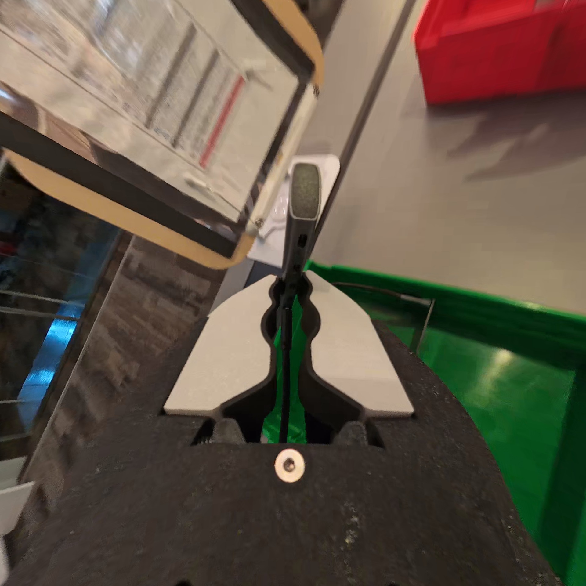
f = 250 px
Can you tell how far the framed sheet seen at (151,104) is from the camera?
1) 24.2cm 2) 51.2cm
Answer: 1)
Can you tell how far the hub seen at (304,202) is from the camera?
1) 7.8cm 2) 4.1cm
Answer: 1)
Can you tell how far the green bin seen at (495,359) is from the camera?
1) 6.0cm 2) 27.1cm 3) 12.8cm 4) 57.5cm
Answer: 2)
